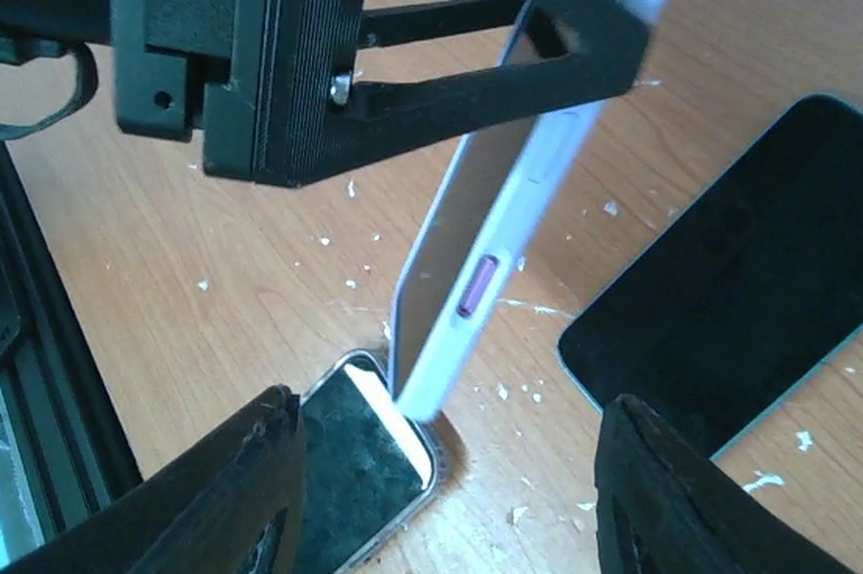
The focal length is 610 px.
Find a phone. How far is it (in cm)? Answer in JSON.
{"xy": [823, 223], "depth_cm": 21.7}
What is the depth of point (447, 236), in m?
0.17
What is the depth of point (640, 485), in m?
0.08
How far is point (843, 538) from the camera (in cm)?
19.8
